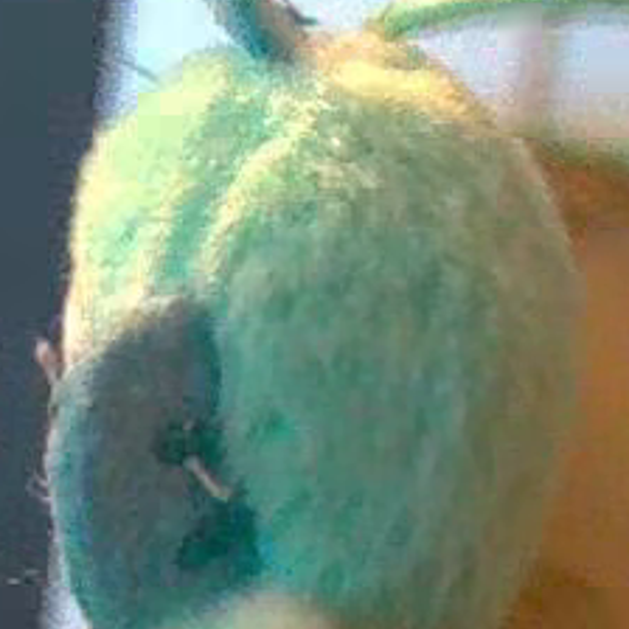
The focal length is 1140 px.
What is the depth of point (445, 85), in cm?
7.9
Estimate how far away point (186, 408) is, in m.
0.068
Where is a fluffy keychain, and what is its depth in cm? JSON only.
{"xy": [315, 383], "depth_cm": 6.5}
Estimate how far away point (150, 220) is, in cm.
7.2
